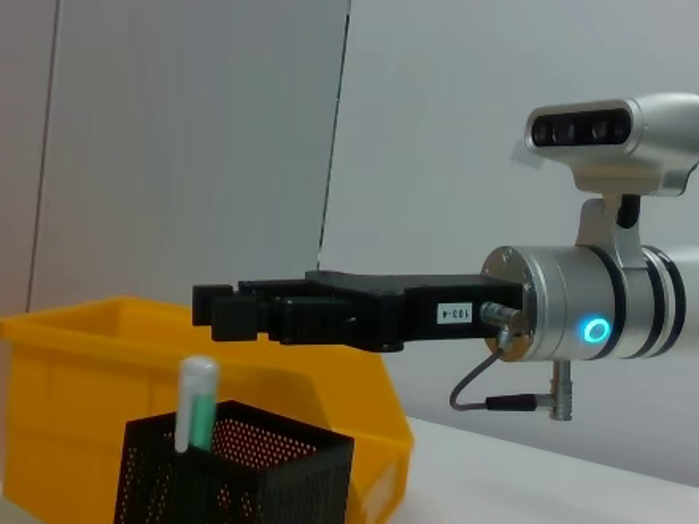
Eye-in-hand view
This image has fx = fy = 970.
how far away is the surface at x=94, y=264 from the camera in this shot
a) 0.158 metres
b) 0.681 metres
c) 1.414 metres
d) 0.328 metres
b)

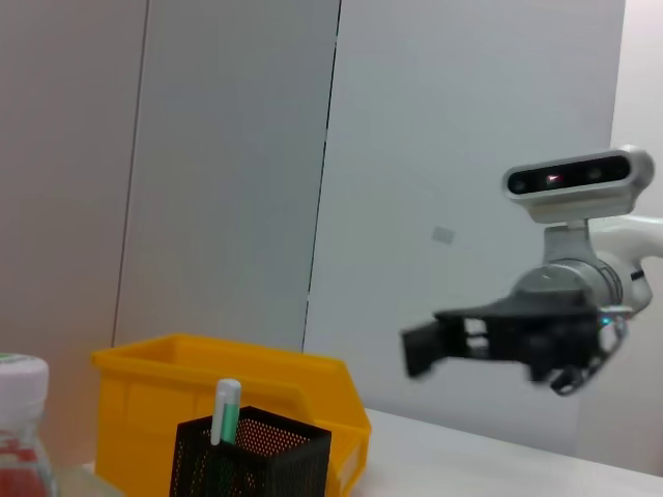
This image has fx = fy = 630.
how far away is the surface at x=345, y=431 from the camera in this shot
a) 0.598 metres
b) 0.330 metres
a)

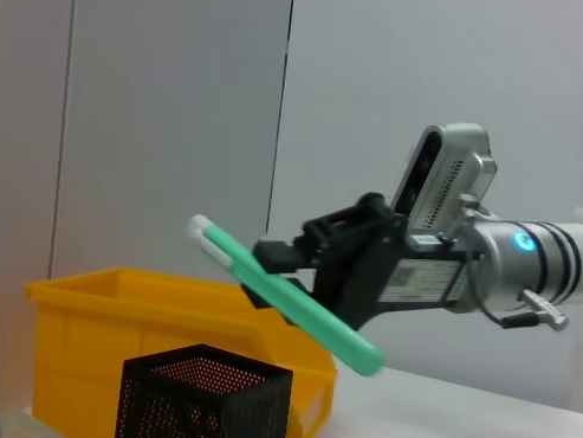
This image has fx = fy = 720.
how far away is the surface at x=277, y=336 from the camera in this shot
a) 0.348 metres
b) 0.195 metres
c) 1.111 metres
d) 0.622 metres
d)

